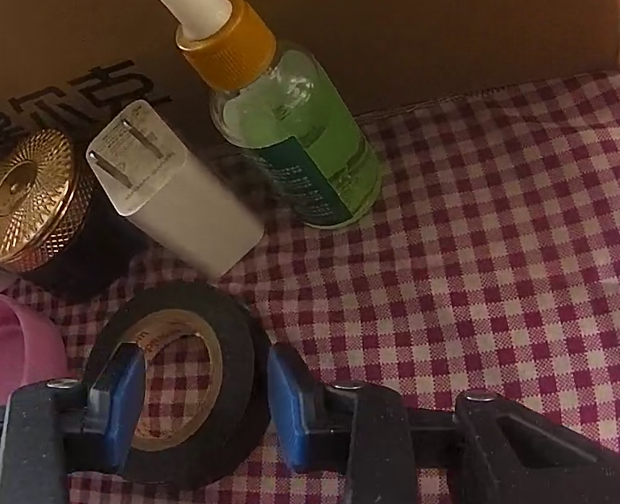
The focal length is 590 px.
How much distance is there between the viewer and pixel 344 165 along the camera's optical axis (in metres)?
0.160

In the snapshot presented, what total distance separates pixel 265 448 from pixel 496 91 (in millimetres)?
125

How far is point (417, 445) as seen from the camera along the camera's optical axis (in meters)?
0.090

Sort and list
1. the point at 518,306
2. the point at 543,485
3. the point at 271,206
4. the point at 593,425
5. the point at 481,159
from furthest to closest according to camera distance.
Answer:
1. the point at 271,206
2. the point at 481,159
3. the point at 518,306
4. the point at 593,425
5. the point at 543,485

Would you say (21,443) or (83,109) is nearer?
(21,443)

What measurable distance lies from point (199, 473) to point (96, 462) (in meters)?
0.070

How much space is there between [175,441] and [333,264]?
0.218 ft

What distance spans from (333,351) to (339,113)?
2.49 inches

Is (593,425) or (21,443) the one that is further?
(593,425)

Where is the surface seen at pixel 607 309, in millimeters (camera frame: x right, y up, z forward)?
(75, -15, 137)

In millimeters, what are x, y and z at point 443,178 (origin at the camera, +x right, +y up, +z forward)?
(39, 21, 172)

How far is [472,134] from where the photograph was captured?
0.572ft

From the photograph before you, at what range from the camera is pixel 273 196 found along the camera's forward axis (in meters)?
0.195

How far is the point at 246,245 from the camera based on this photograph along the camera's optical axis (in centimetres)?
18.9

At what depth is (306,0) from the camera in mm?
148

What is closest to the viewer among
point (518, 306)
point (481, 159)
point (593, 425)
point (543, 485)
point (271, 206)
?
point (543, 485)

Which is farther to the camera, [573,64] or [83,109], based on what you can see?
[83,109]

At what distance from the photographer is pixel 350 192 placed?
0.168 m

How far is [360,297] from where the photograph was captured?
0.167m

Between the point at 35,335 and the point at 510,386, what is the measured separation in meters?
0.150

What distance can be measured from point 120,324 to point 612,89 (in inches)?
6.30

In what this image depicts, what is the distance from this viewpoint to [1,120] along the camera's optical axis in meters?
0.209

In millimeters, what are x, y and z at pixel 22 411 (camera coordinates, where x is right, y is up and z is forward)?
(-42, -25, 81)
